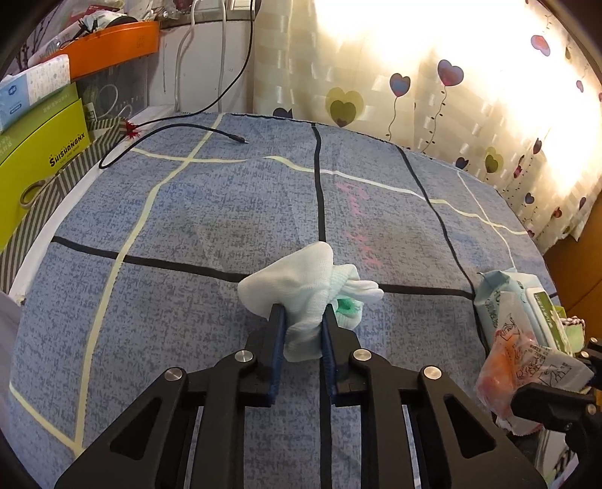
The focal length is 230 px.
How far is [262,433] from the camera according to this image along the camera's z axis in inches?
3.95

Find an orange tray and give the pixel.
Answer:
(113,45)

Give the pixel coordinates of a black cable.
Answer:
(179, 125)

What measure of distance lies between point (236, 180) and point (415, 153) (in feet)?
1.154

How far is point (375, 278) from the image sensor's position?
0.178 m

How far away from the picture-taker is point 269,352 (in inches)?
3.17

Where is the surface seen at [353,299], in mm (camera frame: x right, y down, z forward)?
(32, 28, 132)

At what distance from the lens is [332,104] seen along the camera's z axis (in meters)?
0.355

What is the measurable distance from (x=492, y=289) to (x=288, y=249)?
0.654 ft

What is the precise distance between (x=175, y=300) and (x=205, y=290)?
22 mm

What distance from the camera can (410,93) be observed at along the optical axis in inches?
12.51

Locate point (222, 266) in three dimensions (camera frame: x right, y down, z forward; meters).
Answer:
(-0.055, 0.010, 0.162)

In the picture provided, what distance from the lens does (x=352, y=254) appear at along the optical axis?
190 millimetres

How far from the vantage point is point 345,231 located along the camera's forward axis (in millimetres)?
208

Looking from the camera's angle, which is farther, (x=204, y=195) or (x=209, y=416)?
(x=204, y=195)

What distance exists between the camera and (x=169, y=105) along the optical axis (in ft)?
1.266

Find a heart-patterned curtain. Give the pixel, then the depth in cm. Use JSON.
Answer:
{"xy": [452, 94], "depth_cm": 34.4}

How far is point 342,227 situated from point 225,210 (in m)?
0.107

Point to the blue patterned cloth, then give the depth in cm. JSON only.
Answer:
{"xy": [211, 211], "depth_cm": 19.2}

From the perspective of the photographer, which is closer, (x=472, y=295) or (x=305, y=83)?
(x=472, y=295)

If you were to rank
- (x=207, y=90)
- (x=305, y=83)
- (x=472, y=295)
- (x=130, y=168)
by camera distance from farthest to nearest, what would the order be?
1. (x=207, y=90)
2. (x=305, y=83)
3. (x=130, y=168)
4. (x=472, y=295)
